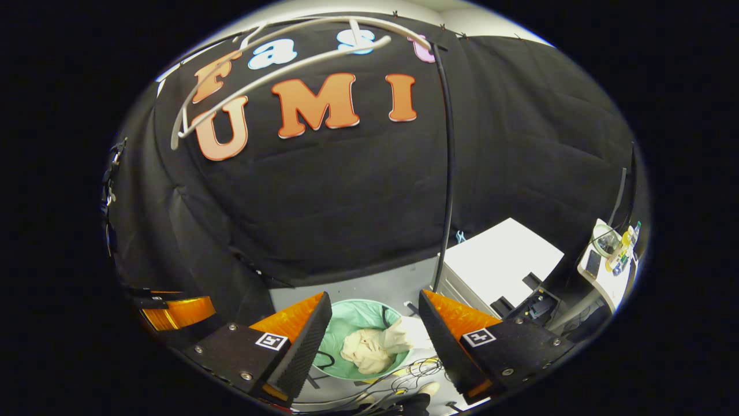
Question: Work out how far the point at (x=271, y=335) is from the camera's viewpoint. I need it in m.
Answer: Approx. 0.061 meters

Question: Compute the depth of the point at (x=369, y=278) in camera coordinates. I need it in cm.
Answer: Approx. 126.5 centimeters

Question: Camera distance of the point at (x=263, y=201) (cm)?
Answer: Approx. 81.5 centimeters

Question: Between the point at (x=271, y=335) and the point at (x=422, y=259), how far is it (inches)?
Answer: Approx. 56.5 inches

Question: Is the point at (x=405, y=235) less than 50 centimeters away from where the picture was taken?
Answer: No

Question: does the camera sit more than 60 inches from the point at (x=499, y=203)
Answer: No

